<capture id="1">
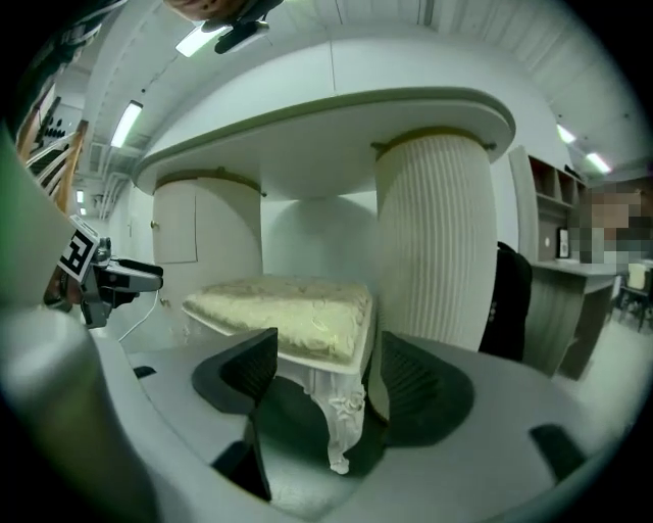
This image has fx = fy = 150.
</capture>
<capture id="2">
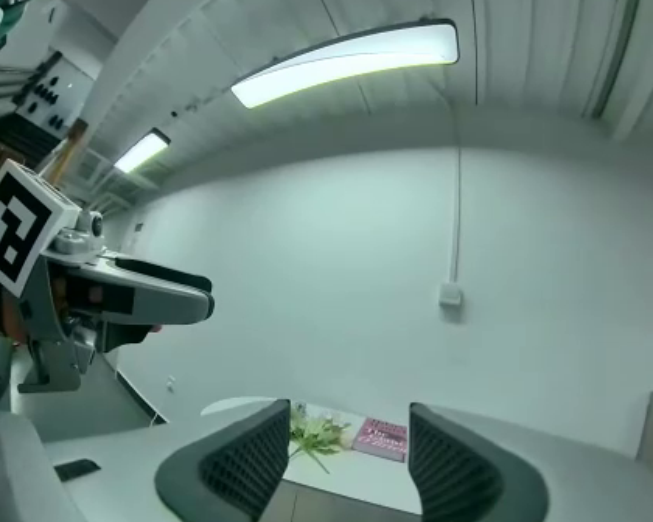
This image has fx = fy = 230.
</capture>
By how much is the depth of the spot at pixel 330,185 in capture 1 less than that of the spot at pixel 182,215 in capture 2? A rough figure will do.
152 centimeters.
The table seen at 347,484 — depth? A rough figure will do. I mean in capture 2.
Roughly 42 centimeters.
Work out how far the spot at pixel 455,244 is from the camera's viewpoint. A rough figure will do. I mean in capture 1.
Roughly 21 centimeters.
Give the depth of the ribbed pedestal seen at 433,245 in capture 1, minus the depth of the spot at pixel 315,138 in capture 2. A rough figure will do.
-132 centimeters.
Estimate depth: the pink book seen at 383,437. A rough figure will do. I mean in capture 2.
Roughly 65 centimeters.
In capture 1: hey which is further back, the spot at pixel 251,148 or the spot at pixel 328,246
The spot at pixel 328,246.
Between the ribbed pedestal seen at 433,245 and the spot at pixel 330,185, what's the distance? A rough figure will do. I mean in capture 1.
Roughly 47 centimeters.
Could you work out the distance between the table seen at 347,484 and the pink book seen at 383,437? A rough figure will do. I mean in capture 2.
Roughly 27 centimeters.
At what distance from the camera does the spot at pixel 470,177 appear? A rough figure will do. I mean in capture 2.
Roughly 95 centimeters.
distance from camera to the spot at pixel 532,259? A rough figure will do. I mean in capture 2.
Roughly 72 centimeters.
